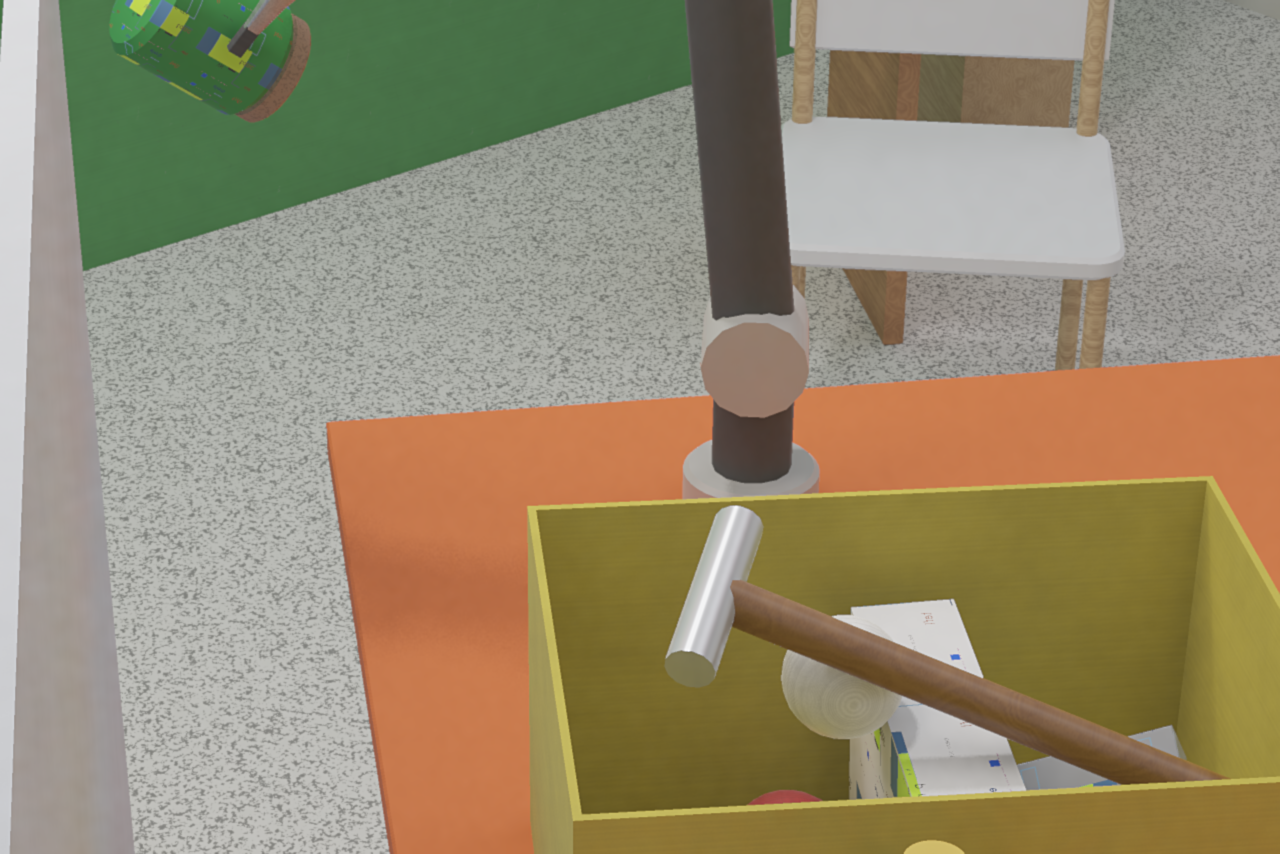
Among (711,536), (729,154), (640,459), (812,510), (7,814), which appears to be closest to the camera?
(7,814)

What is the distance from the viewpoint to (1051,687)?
5.687ft

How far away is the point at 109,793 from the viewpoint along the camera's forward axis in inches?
74.75

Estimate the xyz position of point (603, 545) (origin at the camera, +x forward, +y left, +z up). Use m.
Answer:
(1.652, 0.021, -0.068)

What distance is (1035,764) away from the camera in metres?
1.567

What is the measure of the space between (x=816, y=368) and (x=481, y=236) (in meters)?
0.682

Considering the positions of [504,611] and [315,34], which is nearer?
[504,611]

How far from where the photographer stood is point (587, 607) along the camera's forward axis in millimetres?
1671

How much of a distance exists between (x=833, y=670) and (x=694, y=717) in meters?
0.210

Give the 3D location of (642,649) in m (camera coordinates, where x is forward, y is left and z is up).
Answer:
(1.689, -0.001, -0.130)

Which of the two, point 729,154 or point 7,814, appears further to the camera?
point 729,154

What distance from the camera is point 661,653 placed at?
1.691 metres

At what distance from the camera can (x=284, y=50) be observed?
1.910 m

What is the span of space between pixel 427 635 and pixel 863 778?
385mm

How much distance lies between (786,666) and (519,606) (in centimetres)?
44.2

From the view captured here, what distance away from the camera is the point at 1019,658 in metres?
1.721

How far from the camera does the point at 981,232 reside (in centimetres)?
356.4
